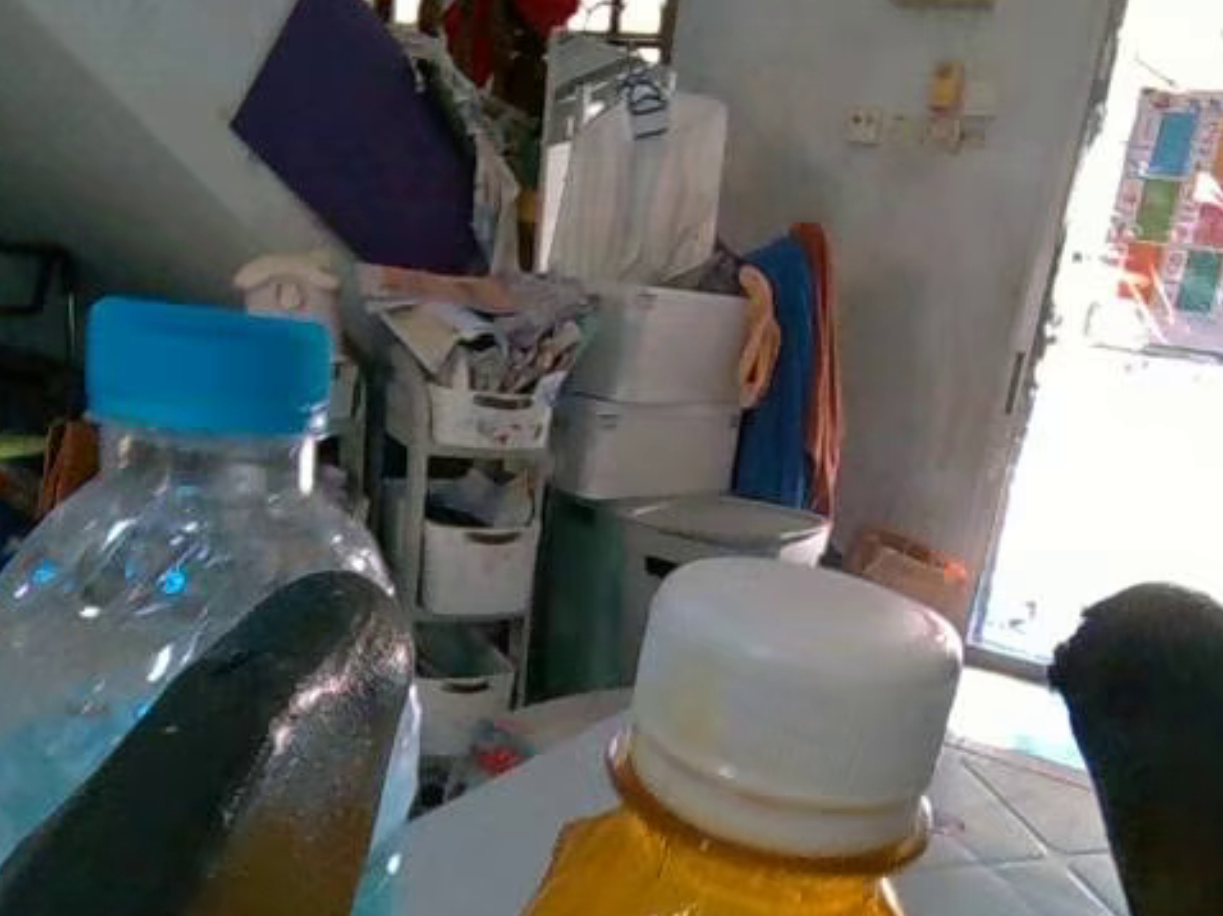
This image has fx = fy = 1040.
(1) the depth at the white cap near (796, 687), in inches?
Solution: 3.1 in
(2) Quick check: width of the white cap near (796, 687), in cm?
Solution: 2.6 cm
